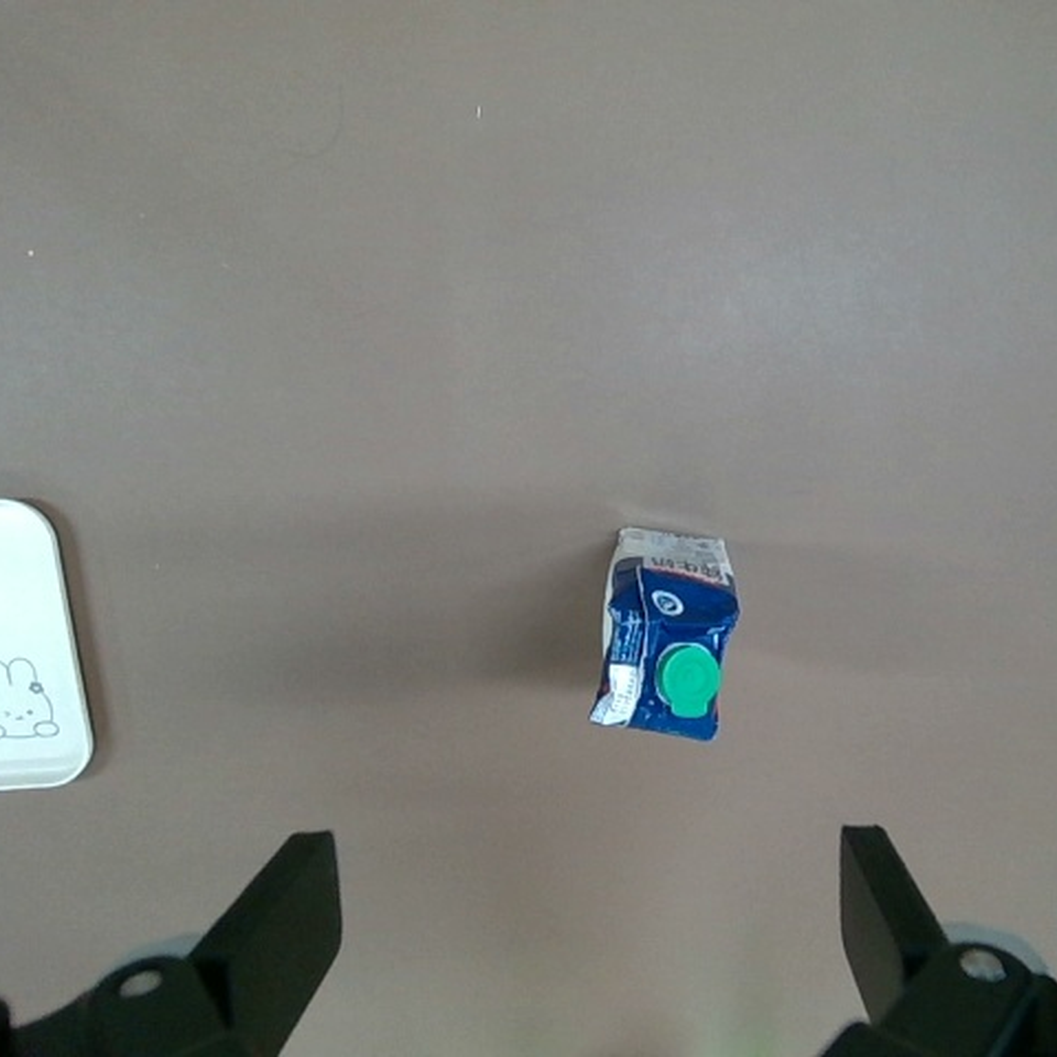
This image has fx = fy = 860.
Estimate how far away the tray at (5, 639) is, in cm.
66.1
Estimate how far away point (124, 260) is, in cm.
58.6
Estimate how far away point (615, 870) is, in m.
0.661
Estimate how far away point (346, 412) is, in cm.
60.4
